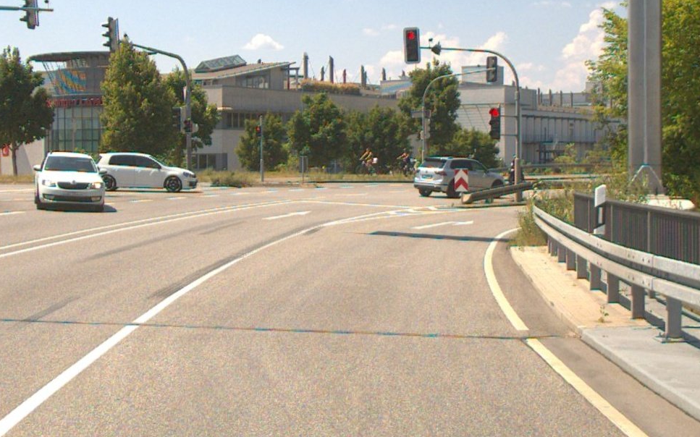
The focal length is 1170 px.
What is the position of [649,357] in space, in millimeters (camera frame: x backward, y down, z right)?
(-9460, 1039, 2361)

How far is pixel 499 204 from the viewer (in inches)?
1684

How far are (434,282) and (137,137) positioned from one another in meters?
57.1

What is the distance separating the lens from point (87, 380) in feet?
27.1

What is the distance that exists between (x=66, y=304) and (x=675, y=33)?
19125 millimetres

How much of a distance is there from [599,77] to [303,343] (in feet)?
68.2

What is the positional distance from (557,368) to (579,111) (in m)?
23.3

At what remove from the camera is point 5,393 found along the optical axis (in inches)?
299

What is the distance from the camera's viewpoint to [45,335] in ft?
33.8

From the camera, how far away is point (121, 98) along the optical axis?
7093cm

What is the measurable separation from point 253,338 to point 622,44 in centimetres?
2169

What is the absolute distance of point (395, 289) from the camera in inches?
590

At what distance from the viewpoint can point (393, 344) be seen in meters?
10.4

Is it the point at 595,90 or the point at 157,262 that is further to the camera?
the point at 595,90

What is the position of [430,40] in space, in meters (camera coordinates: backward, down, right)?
(-46.95, -6.80, 3.20)

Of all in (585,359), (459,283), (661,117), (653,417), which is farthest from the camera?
(661,117)

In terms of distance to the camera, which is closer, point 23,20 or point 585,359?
point 585,359

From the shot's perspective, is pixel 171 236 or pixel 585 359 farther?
pixel 171 236

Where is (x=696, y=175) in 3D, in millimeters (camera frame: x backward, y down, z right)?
(-29953, -1044, 8670)

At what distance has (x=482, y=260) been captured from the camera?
19961mm

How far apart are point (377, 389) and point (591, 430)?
1.71 metres

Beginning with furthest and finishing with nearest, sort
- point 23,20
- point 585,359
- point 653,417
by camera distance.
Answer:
point 23,20, point 585,359, point 653,417

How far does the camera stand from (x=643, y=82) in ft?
83.6
